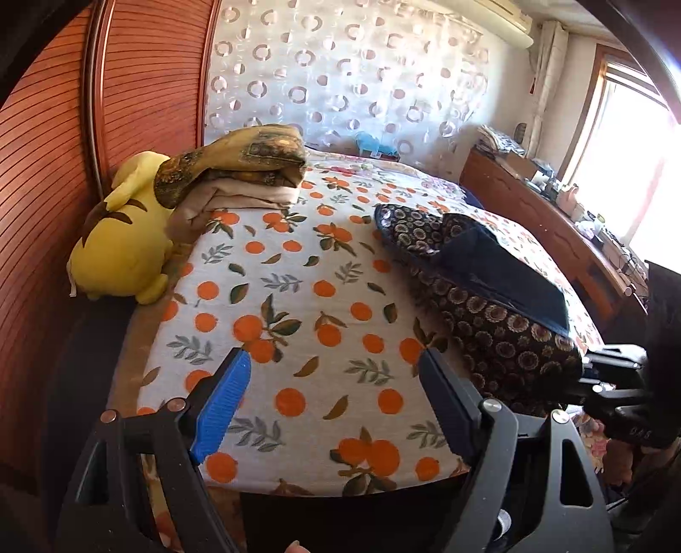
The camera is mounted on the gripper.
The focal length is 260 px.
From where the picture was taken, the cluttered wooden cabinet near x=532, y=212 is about 129.4 cm away.
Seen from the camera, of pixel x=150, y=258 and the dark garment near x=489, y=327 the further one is pixel x=150, y=258.
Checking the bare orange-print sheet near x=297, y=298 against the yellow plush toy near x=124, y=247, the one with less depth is the bare orange-print sheet.
